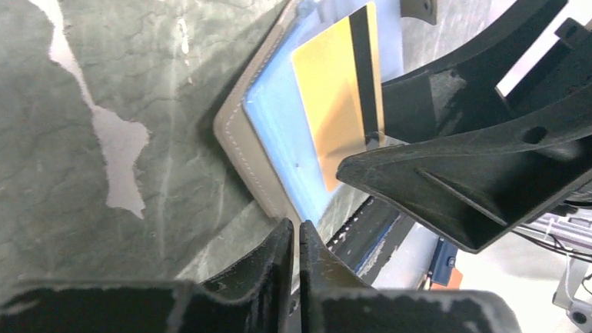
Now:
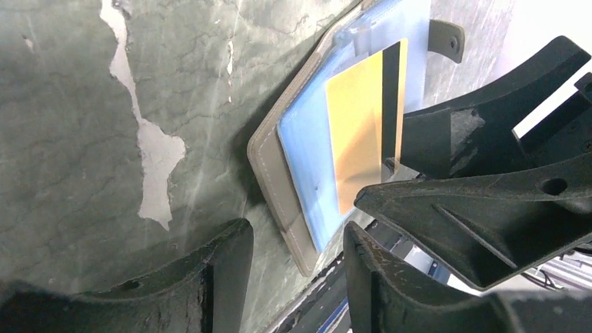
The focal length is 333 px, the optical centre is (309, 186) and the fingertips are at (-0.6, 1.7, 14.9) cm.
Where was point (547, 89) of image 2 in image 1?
[525, 41]
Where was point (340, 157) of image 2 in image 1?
[318, 132]
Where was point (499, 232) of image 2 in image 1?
[486, 191]
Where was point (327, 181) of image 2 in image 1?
[307, 158]
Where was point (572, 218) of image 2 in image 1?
[557, 166]
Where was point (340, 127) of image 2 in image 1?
[314, 100]
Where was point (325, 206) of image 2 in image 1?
[310, 184]
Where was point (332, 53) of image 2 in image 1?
[295, 24]
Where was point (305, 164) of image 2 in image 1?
[281, 141]
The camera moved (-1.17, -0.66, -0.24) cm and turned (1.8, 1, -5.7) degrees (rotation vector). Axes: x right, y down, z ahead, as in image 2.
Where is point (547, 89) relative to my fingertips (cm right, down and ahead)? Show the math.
Match in image 1: (525, 41)
Lens distortion: small
With the camera's turn undone = (525, 41) rotated by (-1.8, -1, 5.7) degrees = (527, 76)
Disparity in x = 527 - 547 = -20 px
Pixels from centre = 527 - 309 = 218 px
Depth = (focal length × move right - pixels from centre × move ahead) / disparity = (333 × (-1.17) - 218 × (-0.24)) / (-20) = (-389.61 - (-52.32)) / (-20) = -337.29 / (-20) = 16.9 cm
Right of the camera = (x - centre x) × depth / focal length = (547 - 309) × 16.9 / 333 = 12.1 cm
Down from the camera = (y - centre y) × depth / focal length = (89 - 186) × 16.9 / 333 = -4.9 cm
From the fingertips = (right, down, depth) - fingertips = (12.1, -4.9, 16.9) - (-0.6, 1.7, 14.9) = (12.7, -6.6, 2.0) cm
If I closed now, would that point be between the fingertips? no
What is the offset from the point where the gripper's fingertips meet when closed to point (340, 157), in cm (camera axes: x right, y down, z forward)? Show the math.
Match in image 1: (318, 132)
Lens distortion: small
With the camera's turn undone = (318, 132) rotated by (-1.8, -1, 5.7) degrees = (317, 144)
Disparity in x = 317 - 340 = -23 px
Pixels from centre = 317 - 309 = 8 px
Depth = (focal length × move right - pixels from centre × move ahead) / disparity = (333 × (-1.17) - 8 × (-0.24)) / (-23) = (-389.61 - (-1.92)) / (-23) = -387.69 / (-23) = 16.9 cm
Right of the camera = (x - centre x) × depth / focal length = (340 - 309) × 16.9 / 333 = 1.6 cm
Down from the camera = (y - centre y) × depth / focal length = (157 - 186) × 16.9 / 333 = -1.5 cm
From the fingertips = (right, down, depth) - fingertips = (1.6, -1.5, 16.9) - (-0.6, 1.7, 14.9) = (2.2, -3.2, 2.0) cm
If I closed now, would that point be between the fingertips? no
